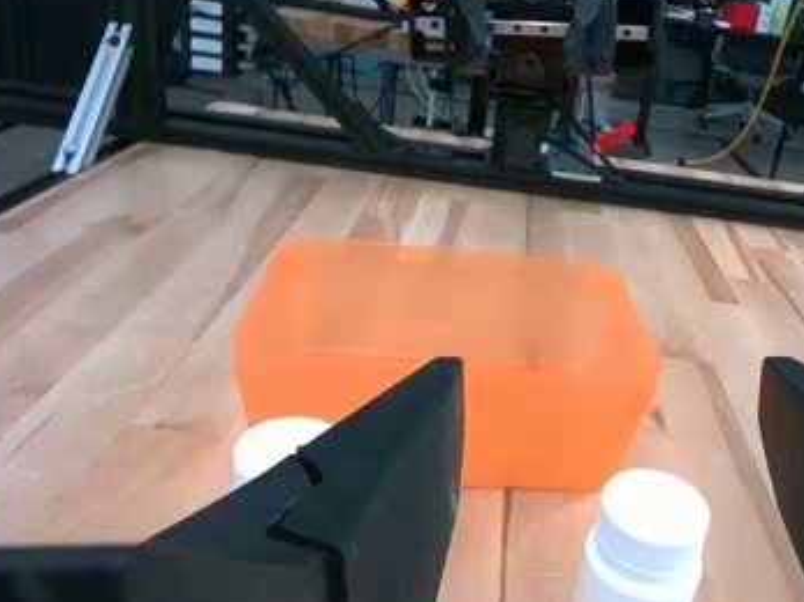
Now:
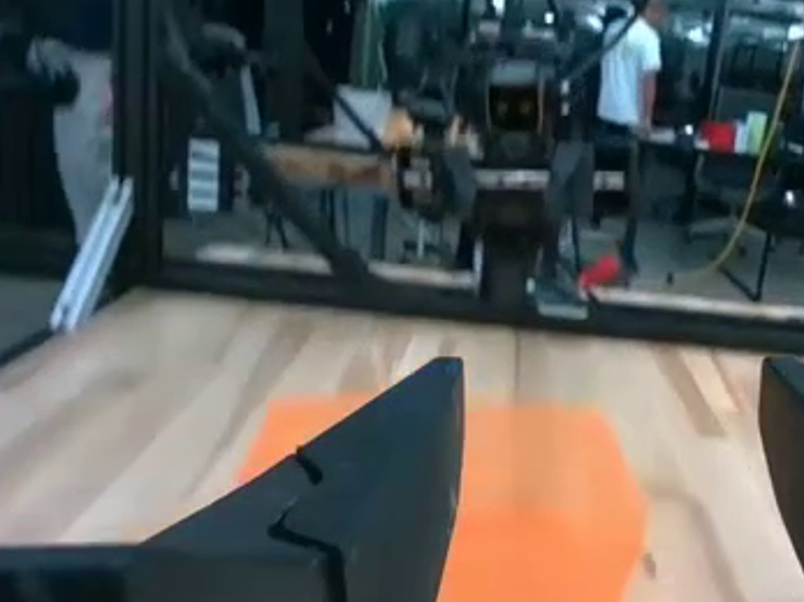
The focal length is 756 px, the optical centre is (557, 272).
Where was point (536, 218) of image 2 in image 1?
[553, 72]
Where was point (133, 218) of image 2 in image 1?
[133, 61]
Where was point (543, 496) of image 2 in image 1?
[553, 350]
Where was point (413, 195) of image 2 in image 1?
[425, 45]
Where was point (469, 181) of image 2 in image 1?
[484, 27]
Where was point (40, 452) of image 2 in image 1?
[47, 290]
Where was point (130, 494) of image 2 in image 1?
[139, 332]
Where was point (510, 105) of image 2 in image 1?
out of view
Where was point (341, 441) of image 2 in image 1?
on the gripper
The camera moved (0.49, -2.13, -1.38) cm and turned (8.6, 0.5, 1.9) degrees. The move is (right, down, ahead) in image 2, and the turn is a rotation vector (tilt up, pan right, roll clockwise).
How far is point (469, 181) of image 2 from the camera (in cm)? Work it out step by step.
Same point in image 1: (484, 27)
Lens distortion: small
With the camera's turn undone = (484, 27) rotated by (-8.6, -0.5, -1.9) degrees = (474, 150)
Parallax in y = 150 − 181 = -31 px
Pixels from centre = 150 − 272 = -122 px
Depth = (focal length × move down − pixels from centre × move ahead) / parallax = (756 × (-2.13) − (-122) × (-1.38)) / (-31) = (-1610.28 − 168.36) / (-31) = -1778.64 / (-31) = 57.4 cm
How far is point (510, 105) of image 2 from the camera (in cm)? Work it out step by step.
Same point in image 1: out of view, so can't triangulate
Estimated depth ≈ 57.7 cm
